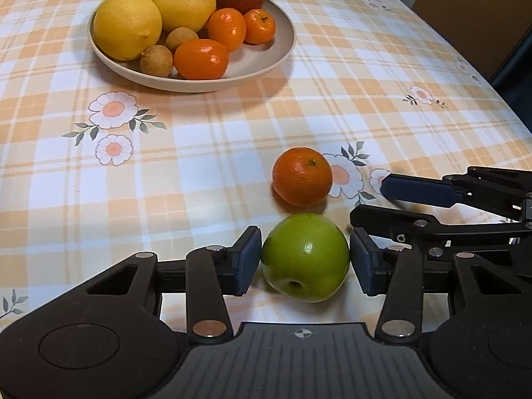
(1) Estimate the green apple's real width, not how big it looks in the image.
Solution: approximately 4.1 centimetres
